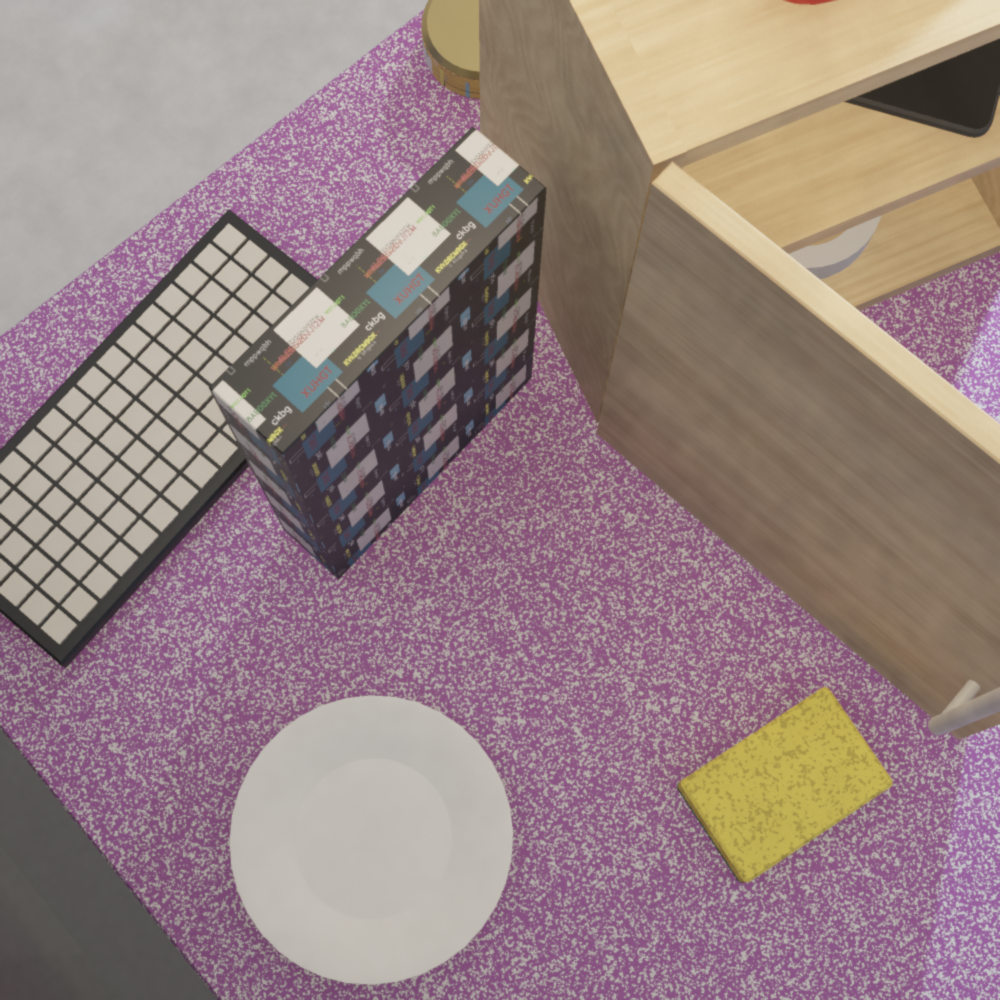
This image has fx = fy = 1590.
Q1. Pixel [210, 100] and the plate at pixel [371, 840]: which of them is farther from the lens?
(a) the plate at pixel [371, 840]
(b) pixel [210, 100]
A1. b

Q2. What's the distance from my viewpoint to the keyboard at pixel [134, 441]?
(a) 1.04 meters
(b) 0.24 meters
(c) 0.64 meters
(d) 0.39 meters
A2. a

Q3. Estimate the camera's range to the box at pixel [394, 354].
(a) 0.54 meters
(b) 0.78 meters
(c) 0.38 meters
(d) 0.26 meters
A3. b

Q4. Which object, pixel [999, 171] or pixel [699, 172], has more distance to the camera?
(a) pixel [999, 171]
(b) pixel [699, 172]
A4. a

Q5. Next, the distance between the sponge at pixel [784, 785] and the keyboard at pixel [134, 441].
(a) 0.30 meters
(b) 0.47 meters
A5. b

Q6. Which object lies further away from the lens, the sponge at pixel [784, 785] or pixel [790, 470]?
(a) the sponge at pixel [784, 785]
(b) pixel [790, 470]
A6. a

